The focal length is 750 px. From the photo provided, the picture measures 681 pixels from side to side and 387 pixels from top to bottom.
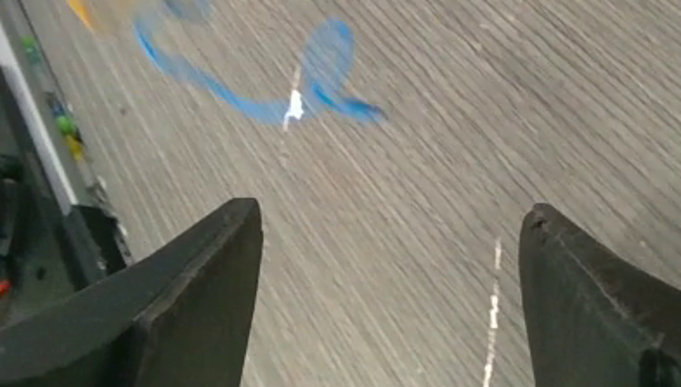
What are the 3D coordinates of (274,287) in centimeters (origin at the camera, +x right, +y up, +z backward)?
(-2.2, -3.2, -26.6)

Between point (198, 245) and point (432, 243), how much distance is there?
11.9 cm

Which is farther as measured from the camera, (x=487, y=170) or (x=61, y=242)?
(x=61, y=242)

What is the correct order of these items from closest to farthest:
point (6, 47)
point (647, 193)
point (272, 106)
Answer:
point (647, 193), point (272, 106), point (6, 47)

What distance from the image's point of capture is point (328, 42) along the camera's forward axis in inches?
10.46

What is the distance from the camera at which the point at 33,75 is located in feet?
1.34

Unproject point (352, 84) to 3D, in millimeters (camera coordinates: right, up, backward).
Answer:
(4, 38, -255)

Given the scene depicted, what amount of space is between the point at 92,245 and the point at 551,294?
0.846 ft

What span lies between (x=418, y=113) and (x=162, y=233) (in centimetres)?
12.8

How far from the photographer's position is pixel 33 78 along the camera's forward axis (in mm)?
407

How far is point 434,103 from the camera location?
23.2 centimetres

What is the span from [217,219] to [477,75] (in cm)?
11.8

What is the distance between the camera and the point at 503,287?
8.21 inches

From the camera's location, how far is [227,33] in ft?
0.99

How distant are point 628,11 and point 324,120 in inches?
4.30

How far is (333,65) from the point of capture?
262 mm

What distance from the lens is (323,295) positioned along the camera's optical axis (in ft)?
0.82

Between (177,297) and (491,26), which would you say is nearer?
(177,297)

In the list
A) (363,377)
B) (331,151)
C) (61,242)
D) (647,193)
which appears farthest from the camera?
(61,242)

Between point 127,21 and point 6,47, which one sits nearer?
point 127,21

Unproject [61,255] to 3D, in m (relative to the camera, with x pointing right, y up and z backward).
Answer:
(-0.120, -0.026, -0.337)

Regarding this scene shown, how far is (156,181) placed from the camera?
12.53 inches

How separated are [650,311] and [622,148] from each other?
11.3cm
